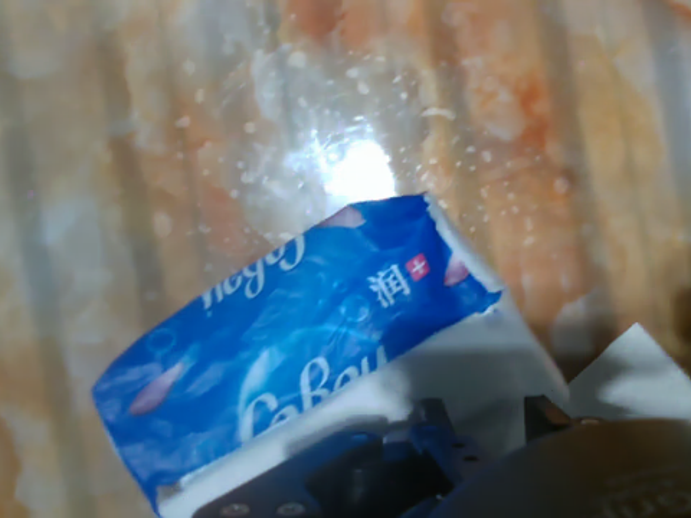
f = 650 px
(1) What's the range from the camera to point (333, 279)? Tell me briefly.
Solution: Estimated at 9.5 in.
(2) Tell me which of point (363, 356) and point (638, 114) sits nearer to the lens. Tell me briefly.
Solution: Point (363, 356) is nearer the lens.
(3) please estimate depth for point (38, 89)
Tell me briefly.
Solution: Around 11.0 in.
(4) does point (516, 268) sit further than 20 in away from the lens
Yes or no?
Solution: no
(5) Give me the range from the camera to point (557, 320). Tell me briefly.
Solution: I'd estimate 10.5 in.
